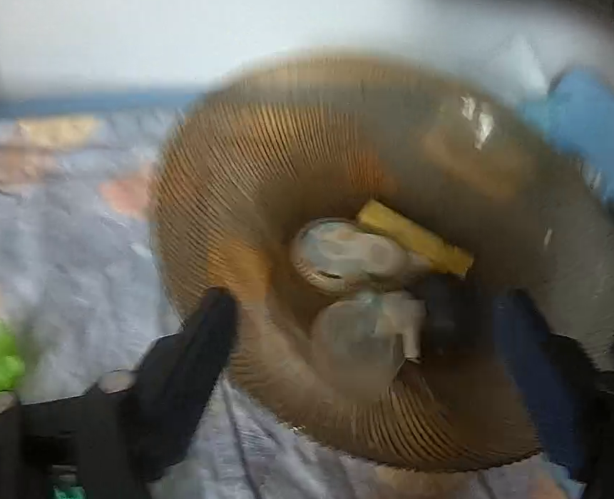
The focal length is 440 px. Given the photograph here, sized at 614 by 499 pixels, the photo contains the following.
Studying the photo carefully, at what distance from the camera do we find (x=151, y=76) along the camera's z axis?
31.9 cm

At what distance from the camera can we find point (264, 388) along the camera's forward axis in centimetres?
16.3

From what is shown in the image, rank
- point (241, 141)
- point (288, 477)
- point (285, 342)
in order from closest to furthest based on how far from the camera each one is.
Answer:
point (288, 477) < point (285, 342) < point (241, 141)

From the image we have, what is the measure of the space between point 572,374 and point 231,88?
22.3cm

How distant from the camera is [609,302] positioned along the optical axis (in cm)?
20.4

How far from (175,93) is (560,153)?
0.993 ft

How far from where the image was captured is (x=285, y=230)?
0.27 metres

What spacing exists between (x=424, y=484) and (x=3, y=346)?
218mm

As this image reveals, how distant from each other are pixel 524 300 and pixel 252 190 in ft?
0.66

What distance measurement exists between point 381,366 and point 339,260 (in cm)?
6.6

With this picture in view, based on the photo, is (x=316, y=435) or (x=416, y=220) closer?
(x=316, y=435)

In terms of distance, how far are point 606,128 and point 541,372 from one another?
412 millimetres

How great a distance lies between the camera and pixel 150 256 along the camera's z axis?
0.24 m

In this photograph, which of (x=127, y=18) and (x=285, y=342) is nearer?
(x=285, y=342)

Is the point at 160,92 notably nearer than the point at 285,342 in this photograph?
No

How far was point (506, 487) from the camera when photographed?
0.641ft

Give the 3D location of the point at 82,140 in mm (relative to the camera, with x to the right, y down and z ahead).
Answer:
(-158, -69, 269)

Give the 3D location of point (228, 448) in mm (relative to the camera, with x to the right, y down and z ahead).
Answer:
(-39, 95, 192)

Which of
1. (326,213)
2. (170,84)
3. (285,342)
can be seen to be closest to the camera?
(285,342)

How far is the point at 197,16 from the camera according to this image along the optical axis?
28.9 centimetres

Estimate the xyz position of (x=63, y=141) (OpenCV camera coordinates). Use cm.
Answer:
(-17.1, -6.6, 26.4)

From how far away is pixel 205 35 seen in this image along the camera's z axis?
0.30 m

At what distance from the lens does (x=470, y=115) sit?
30.1 cm
